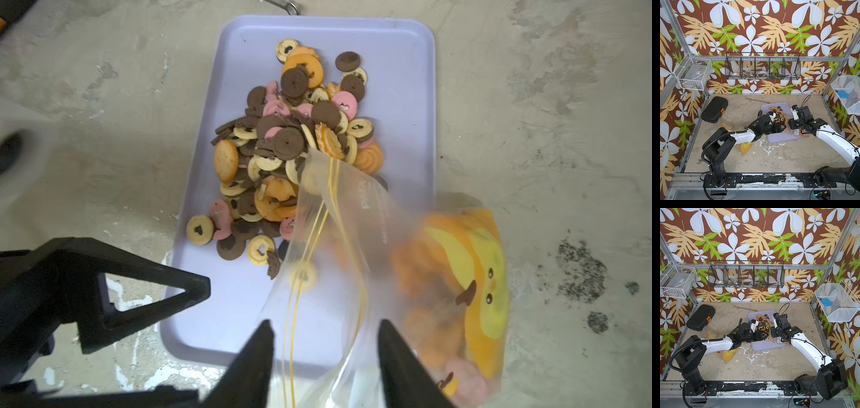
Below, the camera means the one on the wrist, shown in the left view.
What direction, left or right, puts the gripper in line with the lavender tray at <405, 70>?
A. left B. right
B. right
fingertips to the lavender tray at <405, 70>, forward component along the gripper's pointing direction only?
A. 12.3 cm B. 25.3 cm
B. 25.3 cm
